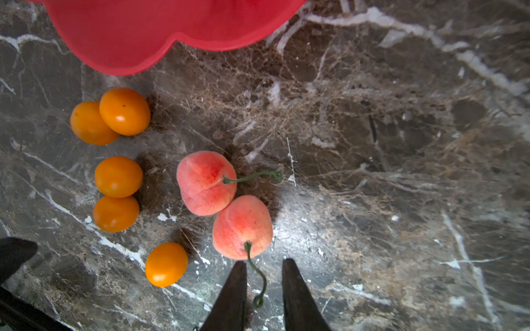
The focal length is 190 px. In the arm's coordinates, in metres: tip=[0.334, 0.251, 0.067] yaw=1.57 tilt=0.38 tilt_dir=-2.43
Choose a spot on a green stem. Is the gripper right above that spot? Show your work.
Green stem: pixel (258, 300)
Spot straight below the gripper: (282, 220)
Gap right in the image ≈ -0.020 m
Gap up in the image ≈ -0.076 m
Image right, in the arm's axes = (cos(yaw), sin(yaw)) = (cos(1.57), sin(1.57)) = (0.001, 1.000)
Image up, in the arm's axes = (-sin(yaw), cos(yaw)) = (-1.000, 0.001)
Move = gap right * image right + gap up * image up = -0.020 * (0.001, 1.000) + (-0.076) * (-1.000, 0.001) = (0.076, -0.020) m
Target = tip + move = (0.334, 0.251) + (0.076, -0.020) = (0.410, 0.231) m
Distance to move = sqrt(0.076^2 + (-0.020)^2) = 0.079 m
Lined up (within 0.02 m)? 0.079 >= 0.02, so no
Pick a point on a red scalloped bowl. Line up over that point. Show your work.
Red scalloped bowl: pixel (120, 35)
Spot straight below the gripper: (282, 220)
Gap right in the image ≈ -0.095 m
Gap up in the image ≈ 0.118 m
Image right, in the arm's axes = (cos(yaw), sin(yaw)) = (cos(1.57), sin(1.57)) = (0.001, 1.000)
Image up, in the arm's axes = (-sin(yaw), cos(yaw)) = (-1.000, 0.001)
Move = gap right * image right + gap up * image up = -0.095 * (0.001, 1.000) + 0.118 * (-1.000, 0.001) = (-0.118, -0.095) m
Target = tip + move = (0.334, 0.251) + (-0.118, -0.095) = (0.216, 0.156) m
Distance to move = sqrt((-0.118)^2 + (-0.095)^2) = 0.151 m
Lined up before the move (within 0.02 m)? 0.151 >= 0.02, so no
